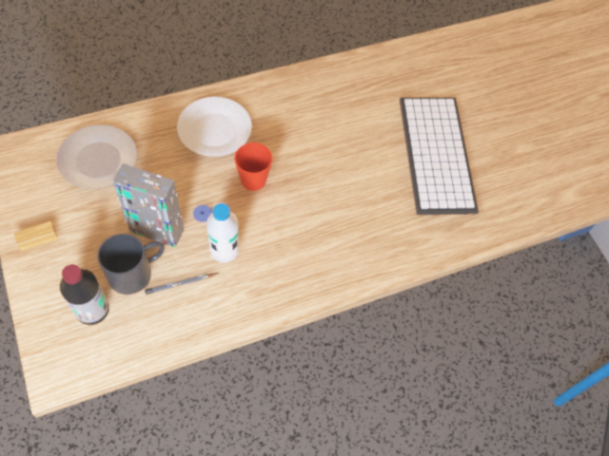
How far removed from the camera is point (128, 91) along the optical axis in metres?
2.577

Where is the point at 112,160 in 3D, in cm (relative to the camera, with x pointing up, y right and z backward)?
(14.0, -39.4, -141.8)

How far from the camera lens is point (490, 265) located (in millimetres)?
2316

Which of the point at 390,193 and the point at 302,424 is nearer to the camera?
the point at 390,193

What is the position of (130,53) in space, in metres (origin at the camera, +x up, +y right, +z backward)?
(0.676, -0.671, -2.665)

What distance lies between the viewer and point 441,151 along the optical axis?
1.462 meters

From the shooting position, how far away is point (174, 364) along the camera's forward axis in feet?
4.023

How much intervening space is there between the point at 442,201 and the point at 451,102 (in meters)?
0.268

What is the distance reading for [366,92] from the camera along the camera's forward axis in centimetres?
154.9

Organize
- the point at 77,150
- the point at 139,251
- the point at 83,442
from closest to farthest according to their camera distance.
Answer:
the point at 139,251
the point at 77,150
the point at 83,442

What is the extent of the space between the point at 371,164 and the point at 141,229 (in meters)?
0.496

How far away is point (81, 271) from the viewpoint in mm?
1132

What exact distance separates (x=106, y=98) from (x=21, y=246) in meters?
1.374

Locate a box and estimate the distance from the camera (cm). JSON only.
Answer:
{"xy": [149, 204], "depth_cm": 120.9}

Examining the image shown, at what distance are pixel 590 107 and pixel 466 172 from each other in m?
0.382

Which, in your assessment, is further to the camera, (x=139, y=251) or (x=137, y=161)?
(x=137, y=161)

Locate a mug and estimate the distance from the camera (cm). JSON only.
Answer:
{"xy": [126, 258], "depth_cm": 131.3}

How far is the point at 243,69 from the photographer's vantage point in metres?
2.661

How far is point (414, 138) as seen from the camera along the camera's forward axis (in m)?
1.475

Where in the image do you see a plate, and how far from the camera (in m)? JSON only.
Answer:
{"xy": [214, 126], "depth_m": 1.473}
